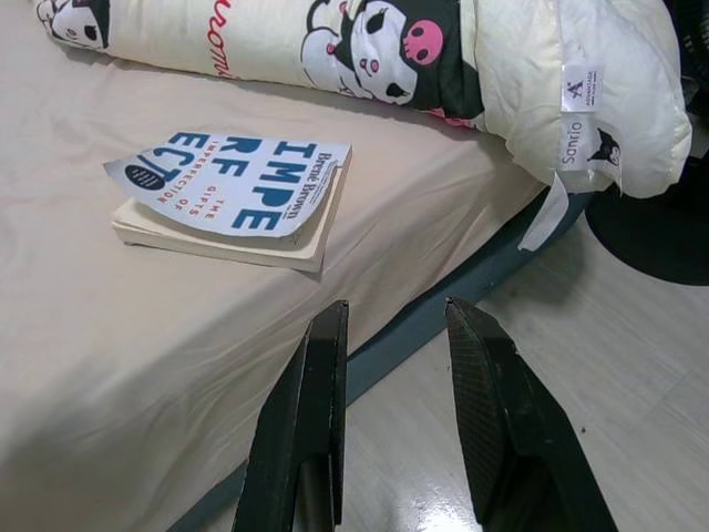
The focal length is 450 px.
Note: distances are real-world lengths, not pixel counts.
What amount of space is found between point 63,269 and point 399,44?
39.2 cm

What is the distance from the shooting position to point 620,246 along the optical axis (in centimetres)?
89.6

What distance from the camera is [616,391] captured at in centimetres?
76.2

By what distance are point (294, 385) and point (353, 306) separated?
0.416m

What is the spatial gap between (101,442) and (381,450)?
18.54 inches

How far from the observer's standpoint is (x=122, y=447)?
39.6 centimetres

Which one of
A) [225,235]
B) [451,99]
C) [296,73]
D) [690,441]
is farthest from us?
[690,441]

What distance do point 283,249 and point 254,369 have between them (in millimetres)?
129

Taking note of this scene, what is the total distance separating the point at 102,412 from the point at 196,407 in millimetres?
81

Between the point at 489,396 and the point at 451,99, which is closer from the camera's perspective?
the point at 489,396

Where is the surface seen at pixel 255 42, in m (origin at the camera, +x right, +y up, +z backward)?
(-0.109, 0.240, -0.492)

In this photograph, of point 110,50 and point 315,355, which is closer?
point 315,355

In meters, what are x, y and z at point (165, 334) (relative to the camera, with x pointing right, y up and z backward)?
(-0.165, -0.062, -0.392)

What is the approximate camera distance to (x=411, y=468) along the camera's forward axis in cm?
72.4

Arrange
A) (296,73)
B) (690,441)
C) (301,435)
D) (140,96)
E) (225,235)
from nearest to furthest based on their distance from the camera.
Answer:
(301,435) → (225,235) → (296,73) → (140,96) → (690,441)

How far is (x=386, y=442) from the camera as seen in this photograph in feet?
2.456

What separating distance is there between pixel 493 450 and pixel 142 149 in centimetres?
54.0

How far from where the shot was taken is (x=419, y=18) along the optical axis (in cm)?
43.2

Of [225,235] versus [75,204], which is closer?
[225,235]

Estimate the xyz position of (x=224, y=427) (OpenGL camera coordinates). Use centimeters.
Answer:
(-13.7, -17.2, -47.2)

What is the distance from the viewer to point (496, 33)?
15.93 inches

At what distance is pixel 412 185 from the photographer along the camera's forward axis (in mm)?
458

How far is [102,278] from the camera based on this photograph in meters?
0.428
